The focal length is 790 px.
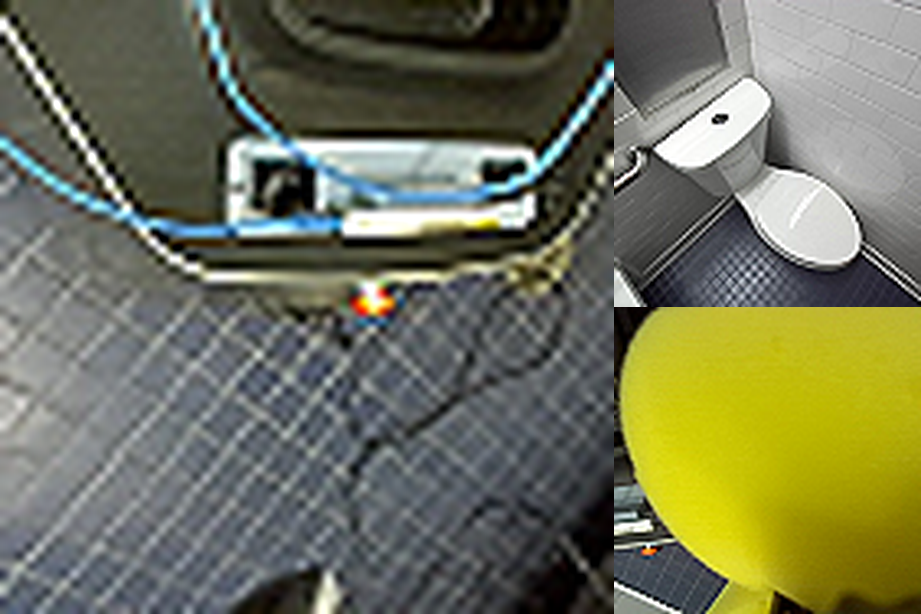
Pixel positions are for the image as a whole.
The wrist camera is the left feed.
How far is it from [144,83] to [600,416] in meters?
1.02

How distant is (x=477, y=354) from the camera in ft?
3.37

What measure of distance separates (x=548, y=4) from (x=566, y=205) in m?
0.14

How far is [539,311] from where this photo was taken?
105.2 centimetres

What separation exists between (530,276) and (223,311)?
0.42m

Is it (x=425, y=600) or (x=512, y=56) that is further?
(x=425, y=600)

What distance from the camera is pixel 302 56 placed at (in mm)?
412

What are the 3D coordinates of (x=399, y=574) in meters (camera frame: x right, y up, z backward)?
(0.132, -0.378, -1.104)

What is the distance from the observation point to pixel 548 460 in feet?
3.88

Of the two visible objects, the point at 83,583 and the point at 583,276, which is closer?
the point at 83,583

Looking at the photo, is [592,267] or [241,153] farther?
[592,267]

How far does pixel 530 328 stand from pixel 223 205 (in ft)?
2.39

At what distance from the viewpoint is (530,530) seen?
47.92 inches

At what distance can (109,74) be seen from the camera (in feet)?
1.25

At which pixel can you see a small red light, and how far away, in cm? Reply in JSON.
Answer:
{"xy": [372, 293], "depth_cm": 49.0}

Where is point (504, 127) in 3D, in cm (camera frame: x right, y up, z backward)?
(12.6, 11.5, -49.0)

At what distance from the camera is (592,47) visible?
19.81 inches

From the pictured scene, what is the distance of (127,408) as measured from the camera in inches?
32.08

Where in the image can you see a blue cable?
[47, 170]
